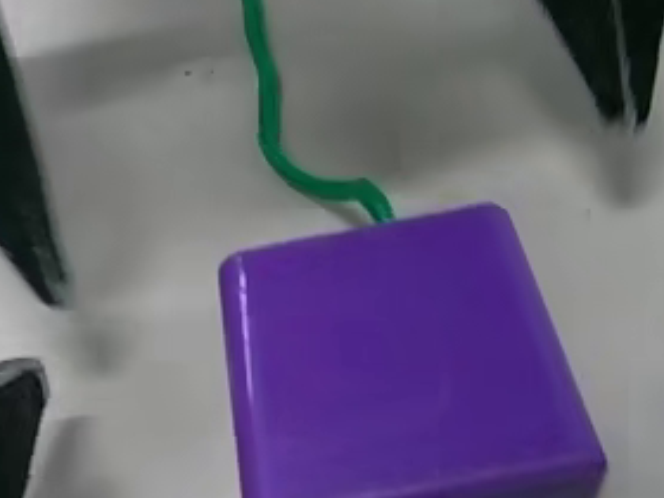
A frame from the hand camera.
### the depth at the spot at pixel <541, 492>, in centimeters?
7.5cm

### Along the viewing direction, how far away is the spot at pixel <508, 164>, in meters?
0.125m

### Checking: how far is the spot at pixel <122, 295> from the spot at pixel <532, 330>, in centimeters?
5.5cm

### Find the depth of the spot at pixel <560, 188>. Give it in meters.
0.121m

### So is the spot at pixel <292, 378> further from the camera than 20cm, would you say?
no

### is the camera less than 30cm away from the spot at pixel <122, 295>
yes

